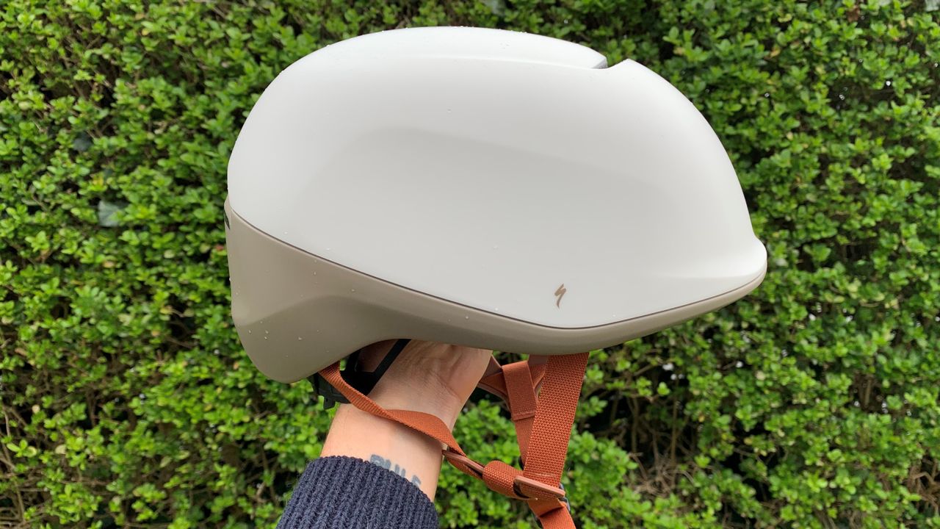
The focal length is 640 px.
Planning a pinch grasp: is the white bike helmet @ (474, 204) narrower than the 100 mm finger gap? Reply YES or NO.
NO

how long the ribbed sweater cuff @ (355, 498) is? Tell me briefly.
It's 79 mm long.

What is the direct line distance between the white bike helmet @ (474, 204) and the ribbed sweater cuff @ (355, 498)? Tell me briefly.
Around 173 mm.

